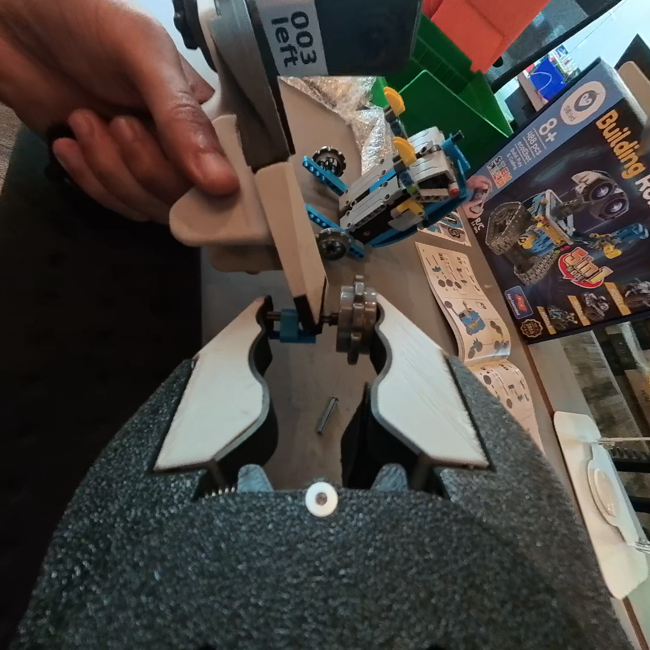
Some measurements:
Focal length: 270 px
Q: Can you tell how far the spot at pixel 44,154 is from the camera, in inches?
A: 6.3 in
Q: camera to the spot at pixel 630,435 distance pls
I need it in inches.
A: 99.2 in
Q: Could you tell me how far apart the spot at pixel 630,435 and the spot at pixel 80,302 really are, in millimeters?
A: 3928 mm
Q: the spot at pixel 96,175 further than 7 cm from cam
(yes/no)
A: yes
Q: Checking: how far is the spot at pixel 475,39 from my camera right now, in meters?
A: 0.523 m
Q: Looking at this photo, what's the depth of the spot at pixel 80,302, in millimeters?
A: 145 mm
